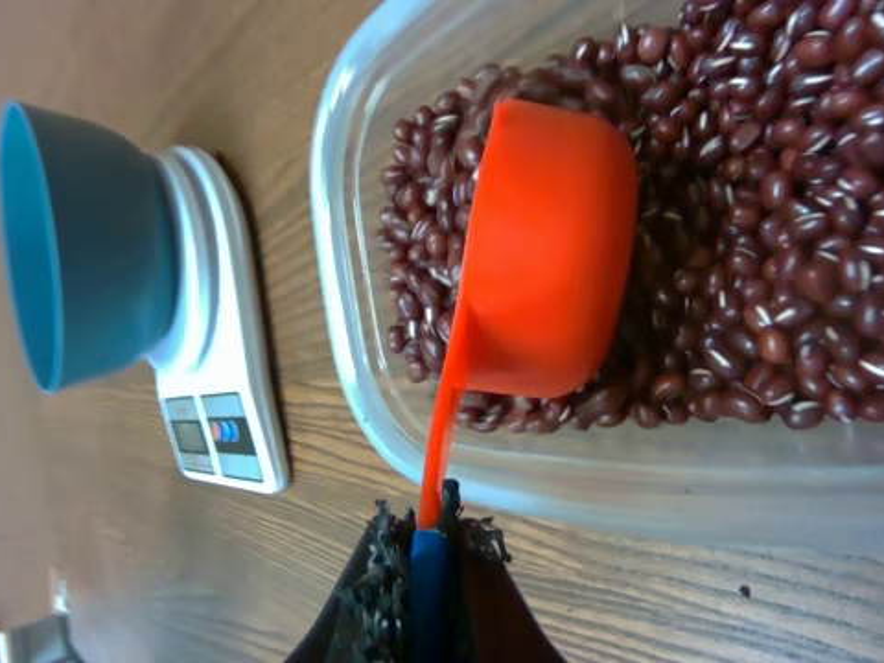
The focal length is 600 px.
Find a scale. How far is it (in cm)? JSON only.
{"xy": [210, 358], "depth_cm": 36.1}
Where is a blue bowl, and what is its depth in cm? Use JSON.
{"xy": [78, 183], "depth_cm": 29.2}
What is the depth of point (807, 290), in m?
0.108
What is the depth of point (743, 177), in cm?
12.4
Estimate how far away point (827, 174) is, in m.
0.110
